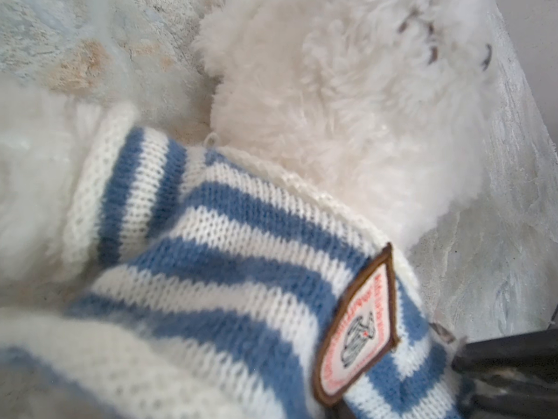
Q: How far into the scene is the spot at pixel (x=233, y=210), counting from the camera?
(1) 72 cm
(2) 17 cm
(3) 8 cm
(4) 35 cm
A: (3) 8 cm
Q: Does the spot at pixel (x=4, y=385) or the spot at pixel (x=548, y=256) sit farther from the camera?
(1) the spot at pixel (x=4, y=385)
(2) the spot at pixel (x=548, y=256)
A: (2) the spot at pixel (x=548, y=256)
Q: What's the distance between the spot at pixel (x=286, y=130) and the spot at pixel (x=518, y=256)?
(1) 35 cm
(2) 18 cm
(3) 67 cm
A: (1) 35 cm
